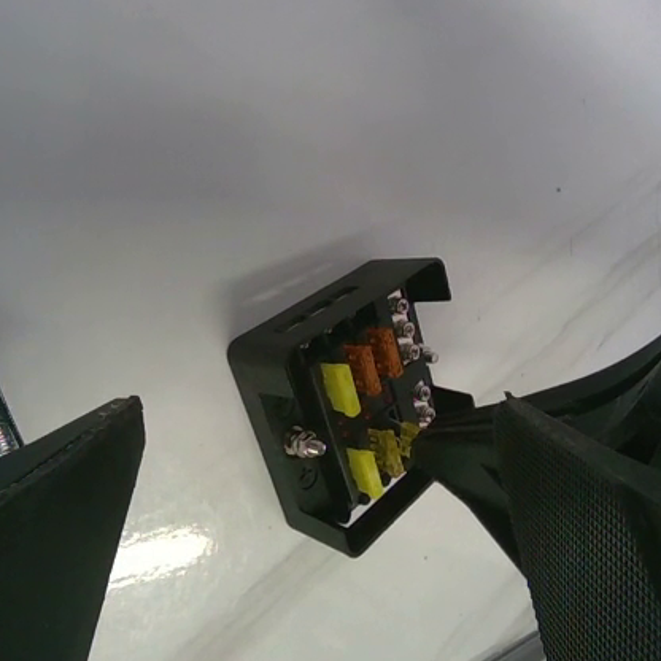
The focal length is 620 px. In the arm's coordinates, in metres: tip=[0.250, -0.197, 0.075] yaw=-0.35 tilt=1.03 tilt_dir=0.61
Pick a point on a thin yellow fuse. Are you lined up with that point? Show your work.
Thin yellow fuse: pixel (337, 375)
Spot straight below the gripper: (151, 370)
Offset right in the image ≈ 0.053 m
Offset up in the image ≈ -0.004 m
Image right, in the arm's axes = (cos(yaw), sin(yaw)) = (cos(-0.35), sin(-0.35)) = (0.939, -0.343)
Image up, in the arm's axes = (-sin(yaw), cos(yaw)) = (0.343, 0.939)
Move = offset right * image right + offset up * image up = 0.053 * (0.939, -0.343) + (-0.004) * (0.343, 0.939) = (0.048, -0.022) m
New position = tip + move = (0.250, -0.197) + (0.048, -0.022) = (0.298, -0.219) m
Distance to move = sqrt(0.048^2 + (-0.022)^2) = 0.053 m
Lined up (within 0.02 m)? 0.053 >= 0.02, so no
